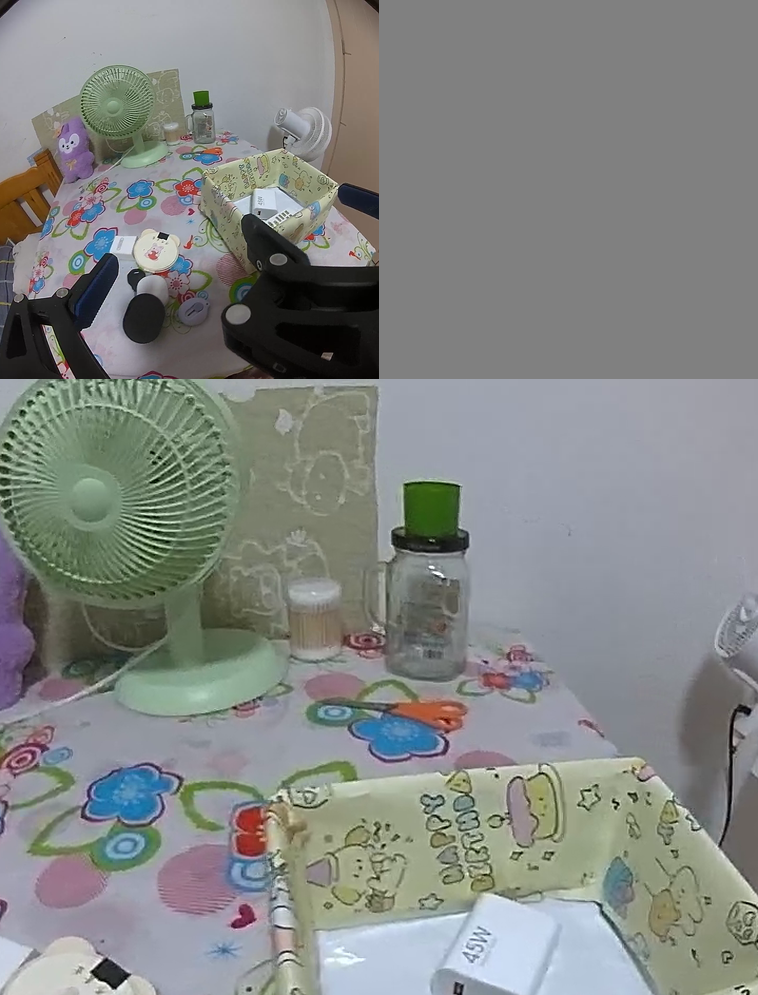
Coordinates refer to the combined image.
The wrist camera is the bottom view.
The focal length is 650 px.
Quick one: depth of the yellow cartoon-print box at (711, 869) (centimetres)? 25.4 centimetres
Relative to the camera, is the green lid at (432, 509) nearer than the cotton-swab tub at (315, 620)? yes
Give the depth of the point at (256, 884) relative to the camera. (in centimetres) 37.2 centimetres
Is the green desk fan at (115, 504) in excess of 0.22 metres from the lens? yes
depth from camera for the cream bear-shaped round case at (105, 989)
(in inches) 10.9 inches
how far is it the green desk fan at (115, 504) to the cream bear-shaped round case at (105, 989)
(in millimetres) 338 millimetres
